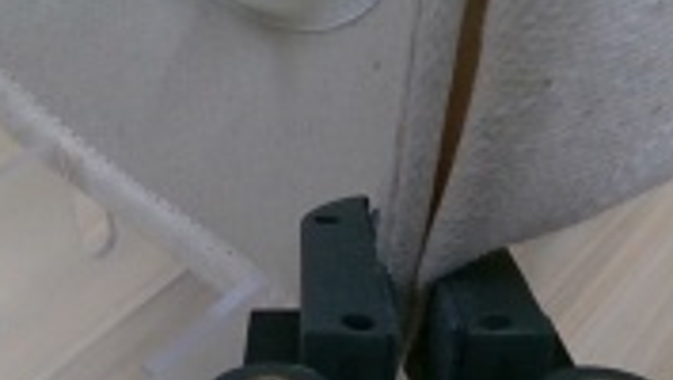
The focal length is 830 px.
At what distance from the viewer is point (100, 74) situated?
187 millimetres

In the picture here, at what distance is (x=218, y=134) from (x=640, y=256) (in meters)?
0.143

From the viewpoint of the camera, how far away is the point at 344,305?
0.288 feet

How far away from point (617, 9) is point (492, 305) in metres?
0.033

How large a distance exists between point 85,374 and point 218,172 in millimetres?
79

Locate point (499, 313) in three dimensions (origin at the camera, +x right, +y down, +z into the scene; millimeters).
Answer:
(17, 13, 86)

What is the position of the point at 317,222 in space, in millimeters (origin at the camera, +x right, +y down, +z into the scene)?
(-3, 5, 114)

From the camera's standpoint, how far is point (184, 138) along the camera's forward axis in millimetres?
181

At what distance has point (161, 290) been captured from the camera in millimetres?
239

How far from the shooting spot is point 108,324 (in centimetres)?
22.9

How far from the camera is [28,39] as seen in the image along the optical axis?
0.616 ft

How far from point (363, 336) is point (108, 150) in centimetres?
12.1

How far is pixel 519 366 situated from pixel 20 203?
14.4cm

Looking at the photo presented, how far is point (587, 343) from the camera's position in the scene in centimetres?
22.7

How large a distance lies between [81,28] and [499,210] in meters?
0.124

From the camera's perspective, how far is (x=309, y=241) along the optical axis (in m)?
0.105

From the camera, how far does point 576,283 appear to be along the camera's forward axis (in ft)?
0.796

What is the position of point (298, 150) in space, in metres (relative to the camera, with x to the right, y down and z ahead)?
(-0.008, -0.007, 0.165)
